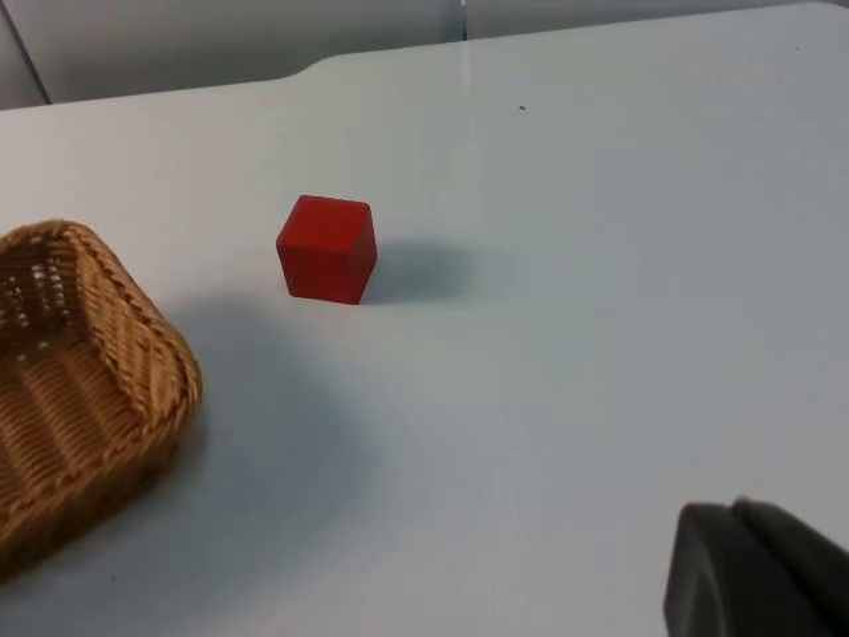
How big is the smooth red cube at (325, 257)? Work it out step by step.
Real size ≈ 6.6 cm
Endpoints: (320, 299), (333, 199)
Apparent size = sqrt((333 - 320)^2 + (299 - 199)^2) = 101 px
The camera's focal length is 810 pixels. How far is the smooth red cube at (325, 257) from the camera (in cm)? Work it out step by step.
Distance from the camera = focal length * real size / apparent size = 810 * 6.6 / 101 = 52.9 cm
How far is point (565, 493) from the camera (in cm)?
43.5
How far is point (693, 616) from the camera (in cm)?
11.0
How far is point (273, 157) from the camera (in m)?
0.648
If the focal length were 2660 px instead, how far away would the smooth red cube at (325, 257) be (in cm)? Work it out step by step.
Distance from the camera = focal length * real size / apparent size = 2660 * 6.6 / 101 = 173.8 cm
